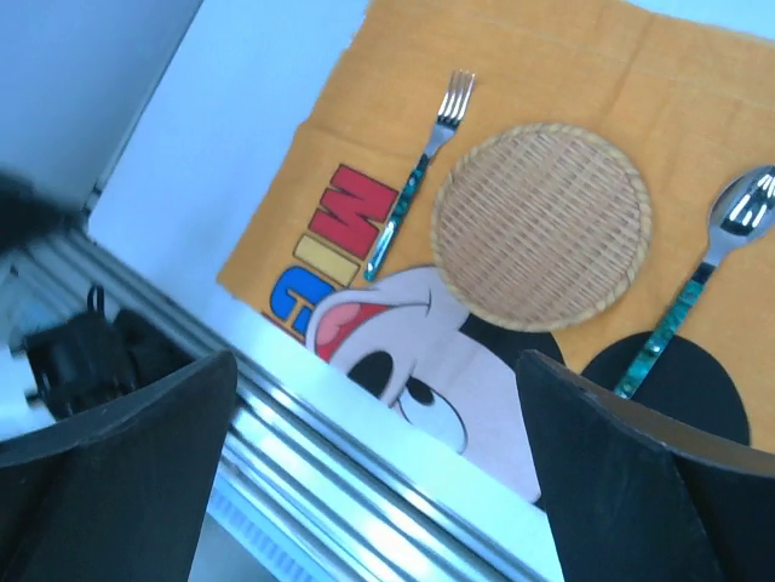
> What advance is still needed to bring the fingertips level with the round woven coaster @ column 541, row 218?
23.8 centimetres
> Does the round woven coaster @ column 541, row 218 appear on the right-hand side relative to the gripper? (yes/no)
yes
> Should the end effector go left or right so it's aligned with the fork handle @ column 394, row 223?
right
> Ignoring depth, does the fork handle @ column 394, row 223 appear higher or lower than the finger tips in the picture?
higher
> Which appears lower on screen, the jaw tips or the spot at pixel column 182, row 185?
the jaw tips
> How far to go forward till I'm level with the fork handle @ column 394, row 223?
26.8 centimetres
